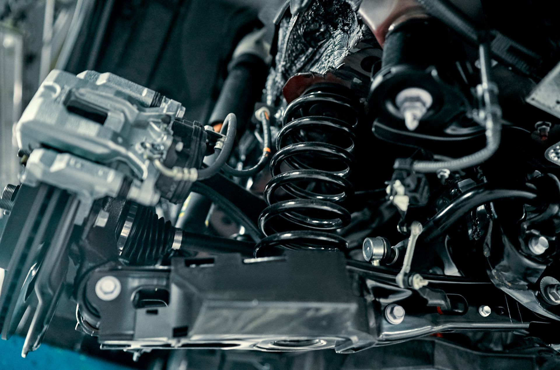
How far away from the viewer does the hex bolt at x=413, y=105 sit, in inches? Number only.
30.8
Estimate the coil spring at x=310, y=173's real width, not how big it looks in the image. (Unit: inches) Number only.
5.0
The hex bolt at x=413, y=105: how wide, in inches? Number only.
1.6
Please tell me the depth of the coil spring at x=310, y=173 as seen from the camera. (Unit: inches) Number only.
37.6
